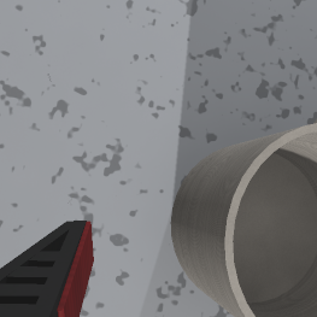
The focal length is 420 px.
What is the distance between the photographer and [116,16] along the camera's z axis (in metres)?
0.23

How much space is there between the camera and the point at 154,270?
0.22 metres

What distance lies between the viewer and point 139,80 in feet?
0.74

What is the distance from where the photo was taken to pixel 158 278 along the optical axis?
0.22 meters

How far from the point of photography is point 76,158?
0.715 ft

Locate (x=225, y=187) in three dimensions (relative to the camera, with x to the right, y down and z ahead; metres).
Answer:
(0.025, 0.011, 0.158)

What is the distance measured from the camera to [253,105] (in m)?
0.24

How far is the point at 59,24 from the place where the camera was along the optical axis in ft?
0.72

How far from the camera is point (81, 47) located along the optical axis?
222mm

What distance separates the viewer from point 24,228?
0.691ft
